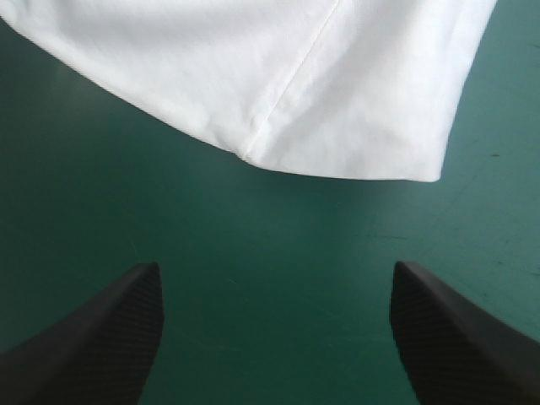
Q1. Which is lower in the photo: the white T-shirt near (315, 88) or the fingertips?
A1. The fingertips are lower in the photo.

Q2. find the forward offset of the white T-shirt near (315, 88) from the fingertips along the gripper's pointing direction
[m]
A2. 0.112 m along the approach axis.

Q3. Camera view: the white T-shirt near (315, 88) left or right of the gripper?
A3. Right, as far as I can tell.

